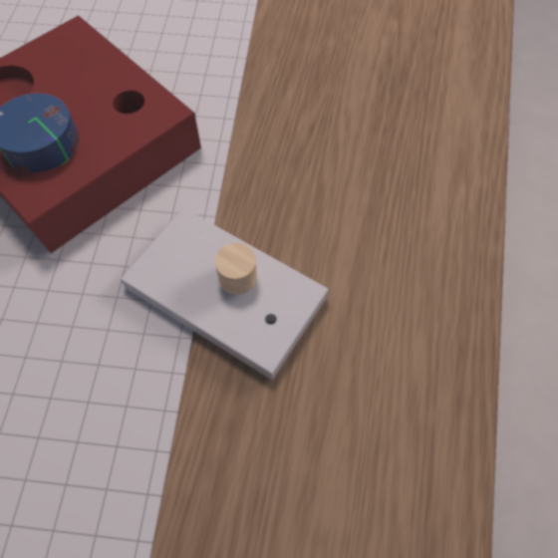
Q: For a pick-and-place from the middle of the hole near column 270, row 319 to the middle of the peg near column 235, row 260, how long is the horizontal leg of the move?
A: 28 millimeters.
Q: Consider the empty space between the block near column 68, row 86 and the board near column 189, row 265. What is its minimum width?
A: 31 millimeters.
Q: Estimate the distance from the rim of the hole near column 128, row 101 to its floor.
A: 14 millimeters.
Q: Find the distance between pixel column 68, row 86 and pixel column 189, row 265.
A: 127 millimeters.
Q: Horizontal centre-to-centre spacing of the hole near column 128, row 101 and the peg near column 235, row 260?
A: 115 millimeters.
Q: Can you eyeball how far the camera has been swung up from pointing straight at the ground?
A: 27°.
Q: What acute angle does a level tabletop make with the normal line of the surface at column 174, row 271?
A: 90°.
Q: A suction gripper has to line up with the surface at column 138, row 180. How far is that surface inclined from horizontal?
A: 90°.
